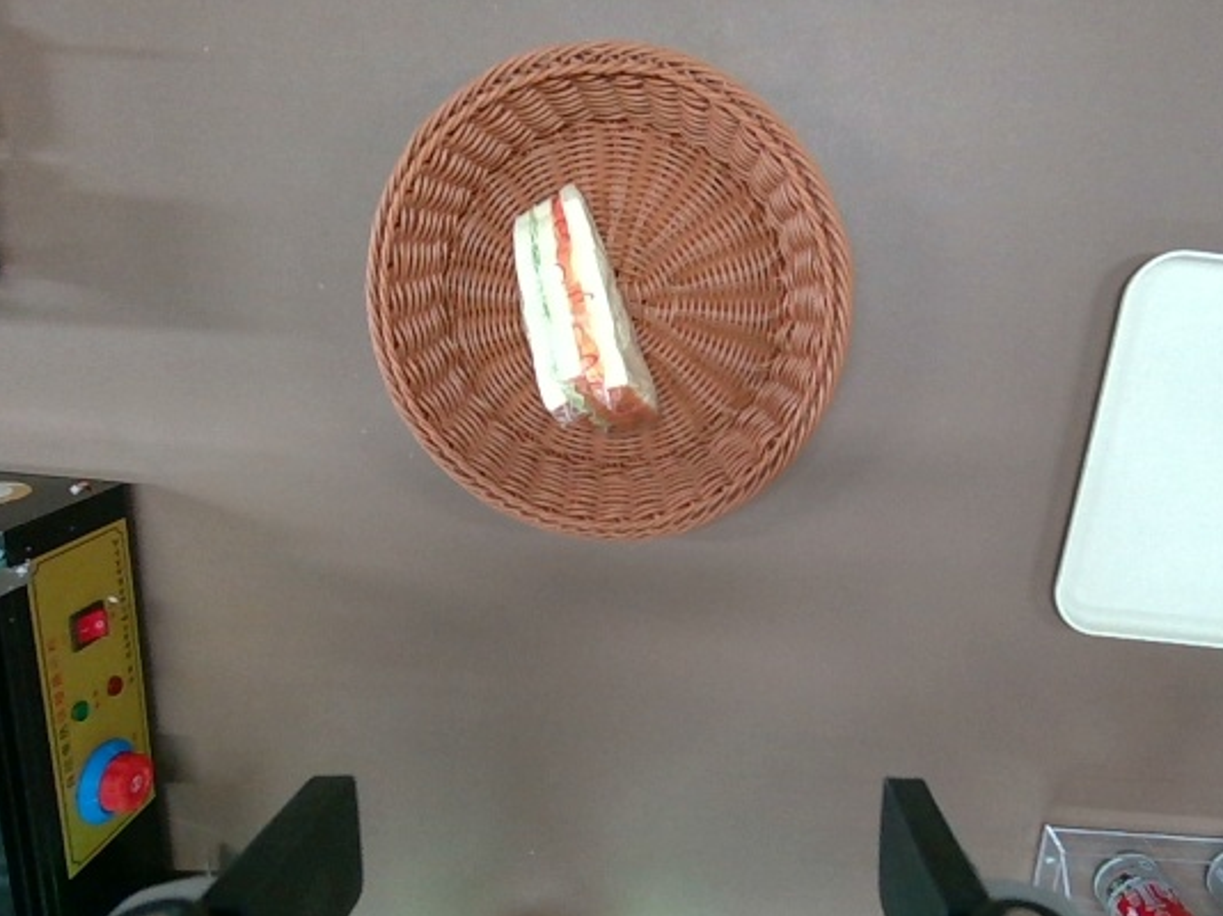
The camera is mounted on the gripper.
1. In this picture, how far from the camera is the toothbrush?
no toothbrush visible
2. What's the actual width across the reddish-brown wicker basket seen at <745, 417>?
29.4 centimetres
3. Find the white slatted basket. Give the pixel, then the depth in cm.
not in this picture
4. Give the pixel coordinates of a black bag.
can't see any black bag
